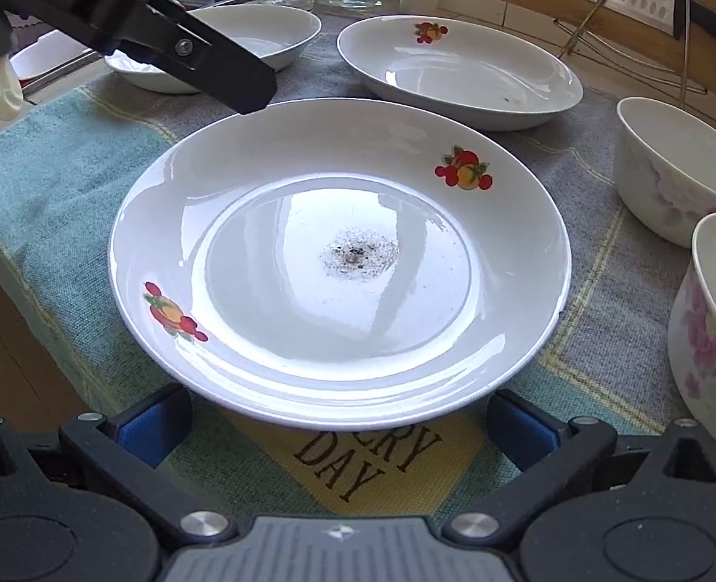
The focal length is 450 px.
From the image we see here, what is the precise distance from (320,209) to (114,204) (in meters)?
0.11

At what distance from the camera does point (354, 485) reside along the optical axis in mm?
136

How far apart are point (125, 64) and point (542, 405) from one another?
0.36m

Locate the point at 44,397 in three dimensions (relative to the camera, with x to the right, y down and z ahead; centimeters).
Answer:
(-76.4, 26.4, 90.7)

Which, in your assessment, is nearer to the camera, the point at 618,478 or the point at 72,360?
the point at 618,478

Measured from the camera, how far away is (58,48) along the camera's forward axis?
0.50 m

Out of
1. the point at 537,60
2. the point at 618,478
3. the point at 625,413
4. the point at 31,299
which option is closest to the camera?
the point at 618,478

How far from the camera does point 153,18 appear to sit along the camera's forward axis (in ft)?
0.31

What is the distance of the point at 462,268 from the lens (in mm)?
189

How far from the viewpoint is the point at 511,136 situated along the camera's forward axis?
27.8 cm

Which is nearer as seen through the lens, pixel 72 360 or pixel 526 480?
pixel 526 480

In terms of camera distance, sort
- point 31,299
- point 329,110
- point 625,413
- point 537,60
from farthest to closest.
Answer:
point 537,60 → point 329,110 → point 31,299 → point 625,413

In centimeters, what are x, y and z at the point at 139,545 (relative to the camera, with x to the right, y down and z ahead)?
(-2.8, 3.3, 4.8)

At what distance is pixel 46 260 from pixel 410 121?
7.79 inches

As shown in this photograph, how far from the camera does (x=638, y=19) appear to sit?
312mm

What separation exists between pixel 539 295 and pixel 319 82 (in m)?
0.24

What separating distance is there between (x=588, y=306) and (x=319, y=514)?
0.14 m

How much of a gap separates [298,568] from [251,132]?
213mm

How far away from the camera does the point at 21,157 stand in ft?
0.84

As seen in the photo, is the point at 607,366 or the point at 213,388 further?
the point at 607,366

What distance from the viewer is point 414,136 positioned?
228 mm

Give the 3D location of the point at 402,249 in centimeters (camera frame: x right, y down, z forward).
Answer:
(1.9, -1.8, 19.7)

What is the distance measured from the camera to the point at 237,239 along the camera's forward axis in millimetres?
195
